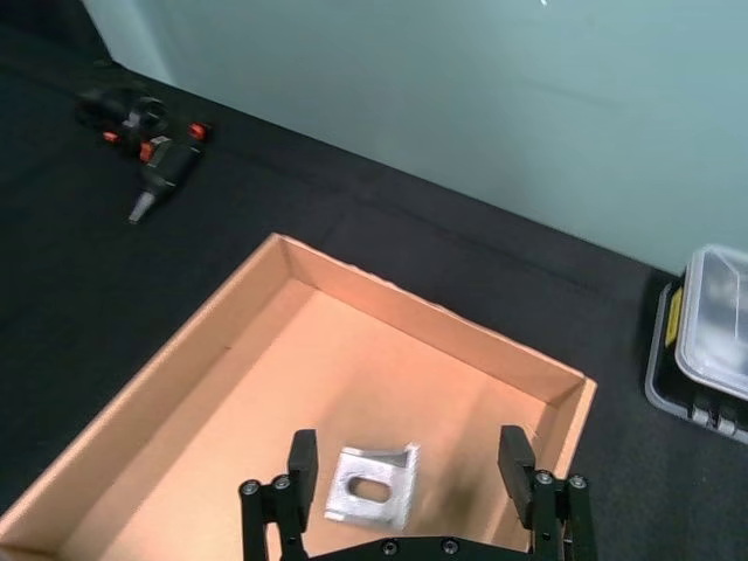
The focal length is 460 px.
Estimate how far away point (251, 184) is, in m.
0.378
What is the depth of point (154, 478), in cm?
24.0
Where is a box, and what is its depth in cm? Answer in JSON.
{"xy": [305, 341], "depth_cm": 28.8}
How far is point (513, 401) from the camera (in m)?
0.264
